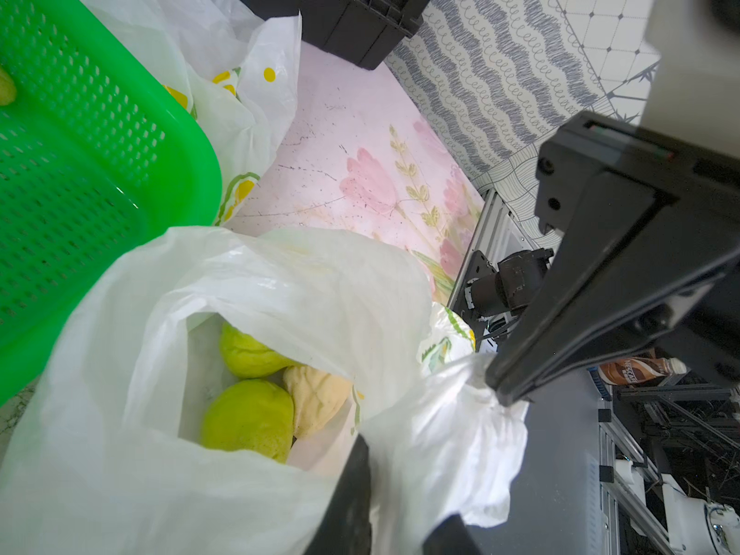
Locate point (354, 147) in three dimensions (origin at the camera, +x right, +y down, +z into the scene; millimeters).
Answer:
(-23, -186, 475)

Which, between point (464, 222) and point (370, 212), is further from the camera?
point (464, 222)

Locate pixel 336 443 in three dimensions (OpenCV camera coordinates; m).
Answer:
(-0.034, 0.162, 0.333)

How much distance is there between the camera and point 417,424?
8.2 centimetres

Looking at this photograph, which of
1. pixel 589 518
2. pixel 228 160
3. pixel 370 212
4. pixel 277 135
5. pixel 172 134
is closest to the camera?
pixel 172 134

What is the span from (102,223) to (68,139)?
0.07 meters

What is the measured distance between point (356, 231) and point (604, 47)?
19.59 inches

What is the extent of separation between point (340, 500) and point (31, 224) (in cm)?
30.7

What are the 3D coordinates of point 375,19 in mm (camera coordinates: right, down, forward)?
(9, -352, 446)

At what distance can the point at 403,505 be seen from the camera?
0.226ft

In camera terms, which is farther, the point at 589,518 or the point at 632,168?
the point at 589,518

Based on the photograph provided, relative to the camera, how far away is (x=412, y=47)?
2.017 feet

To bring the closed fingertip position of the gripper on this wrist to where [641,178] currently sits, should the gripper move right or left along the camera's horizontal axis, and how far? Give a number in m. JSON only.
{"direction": "right", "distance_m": 0.085}

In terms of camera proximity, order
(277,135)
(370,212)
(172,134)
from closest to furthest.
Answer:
(172,134), (277,135), (370,212)

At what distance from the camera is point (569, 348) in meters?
0.10

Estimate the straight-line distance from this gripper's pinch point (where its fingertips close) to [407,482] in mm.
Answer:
25

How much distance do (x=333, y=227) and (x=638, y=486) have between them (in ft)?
3.08

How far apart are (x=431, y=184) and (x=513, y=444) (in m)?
0.53

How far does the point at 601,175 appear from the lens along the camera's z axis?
105mm

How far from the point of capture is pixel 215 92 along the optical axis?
0.30 meters

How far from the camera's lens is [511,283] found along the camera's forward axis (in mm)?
430

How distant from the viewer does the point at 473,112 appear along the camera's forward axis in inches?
24.96

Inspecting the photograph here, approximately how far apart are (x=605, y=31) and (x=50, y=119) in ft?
2.30

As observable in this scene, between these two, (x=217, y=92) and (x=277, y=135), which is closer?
(x=217, y=92)

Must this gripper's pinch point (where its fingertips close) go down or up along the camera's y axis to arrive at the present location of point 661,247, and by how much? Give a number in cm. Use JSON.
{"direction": "up", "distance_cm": 5.7}

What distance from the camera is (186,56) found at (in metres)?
0.30

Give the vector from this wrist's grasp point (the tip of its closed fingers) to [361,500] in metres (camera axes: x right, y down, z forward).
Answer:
(-0.009, -0.002, -0.026)
